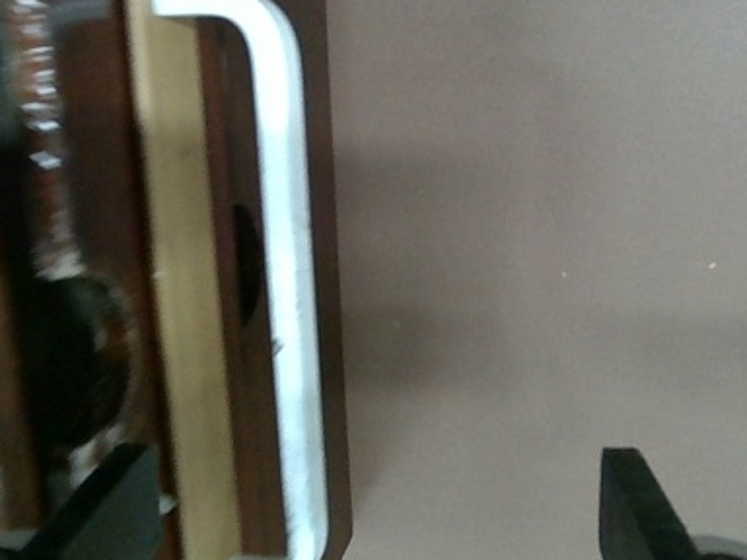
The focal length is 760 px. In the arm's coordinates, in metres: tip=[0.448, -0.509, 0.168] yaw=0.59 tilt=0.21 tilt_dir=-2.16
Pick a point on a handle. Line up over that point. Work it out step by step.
Handle: pixel (284, 294)
Going straight down, the gripper lands at: (480, 277)
Gap right in the image ≈ -0.030 m
Gap up in the image ≈ 0.037 m (measured in the arm's xy plane; from this camera angle, the point appears below the landing spot)
Image right, in the arm's axes = (cos(yaw), sin(yaw)) = (cos(0.59), sin(0.59)) = (0.831, 0.556)
Image up, in the arm's axes = (-sin(yaw), cos(yaw)) = (-0.556, 0.831)
Move = gap right × image right + gap up × image up = -0.030 × (0.831, 0.556) + 0.037 × (-0.556, 0.831) = (-0.046, 0.014) m
Target = tip + move = (0.448, -0.509) + (-0.046, 0.014) = (0.402, -0.495) m
Distance to move = √((-0.046)² + 0.014²) = 0.048 m
Lined up already (within 0.02 m)? 0.048 ≥ 0.02, so no
